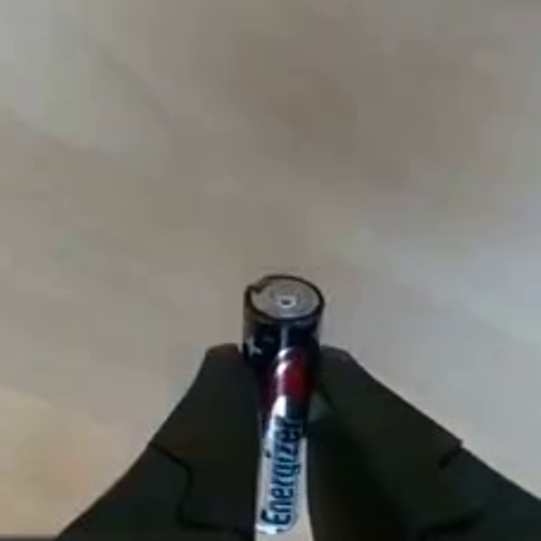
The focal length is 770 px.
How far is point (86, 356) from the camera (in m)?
0.135
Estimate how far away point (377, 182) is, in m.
0.124
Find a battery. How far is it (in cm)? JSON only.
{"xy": [282, 299], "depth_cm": 9.7}
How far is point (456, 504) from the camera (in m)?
0.064
